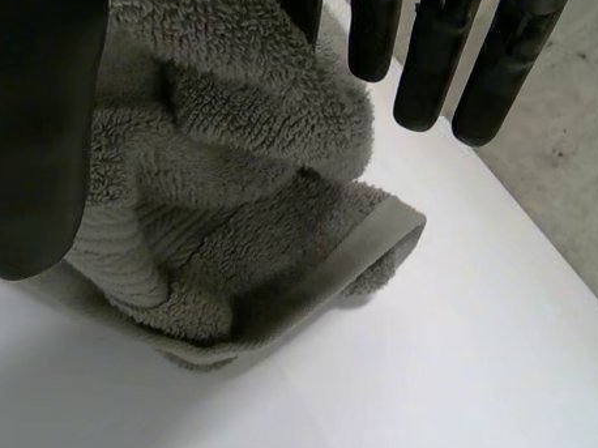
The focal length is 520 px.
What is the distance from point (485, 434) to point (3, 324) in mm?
257

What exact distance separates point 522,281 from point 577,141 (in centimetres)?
23.9

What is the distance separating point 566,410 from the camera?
1.261ft

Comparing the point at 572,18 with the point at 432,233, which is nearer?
the point at 432,233

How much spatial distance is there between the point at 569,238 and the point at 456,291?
349mm

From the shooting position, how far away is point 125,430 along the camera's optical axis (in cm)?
18.3

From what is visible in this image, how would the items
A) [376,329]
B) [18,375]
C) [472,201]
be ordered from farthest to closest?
[472,201] → [376,329] → [18,375]

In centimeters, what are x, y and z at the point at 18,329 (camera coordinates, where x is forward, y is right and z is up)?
(18.3, -10.1, -3.8)

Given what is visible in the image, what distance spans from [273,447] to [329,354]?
6.3 centimetres

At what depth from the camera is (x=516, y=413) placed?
33.4 centimetres

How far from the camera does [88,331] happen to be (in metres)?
0.20

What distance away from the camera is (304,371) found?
24.7cm

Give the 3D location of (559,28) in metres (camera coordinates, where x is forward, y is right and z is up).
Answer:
(0.623, 0.316, 0.238)

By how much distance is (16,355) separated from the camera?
0.18m

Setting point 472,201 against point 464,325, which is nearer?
point 464,325

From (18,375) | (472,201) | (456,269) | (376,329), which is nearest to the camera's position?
(18,375)

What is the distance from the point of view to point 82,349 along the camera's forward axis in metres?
0.19

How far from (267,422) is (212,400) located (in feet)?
0.09

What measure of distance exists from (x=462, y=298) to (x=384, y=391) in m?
0.15

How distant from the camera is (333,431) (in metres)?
0.24

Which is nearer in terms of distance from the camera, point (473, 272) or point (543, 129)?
point (473, 272)

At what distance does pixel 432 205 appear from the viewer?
0.48 m

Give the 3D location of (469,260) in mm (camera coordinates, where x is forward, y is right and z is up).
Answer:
(447, 147, -31)
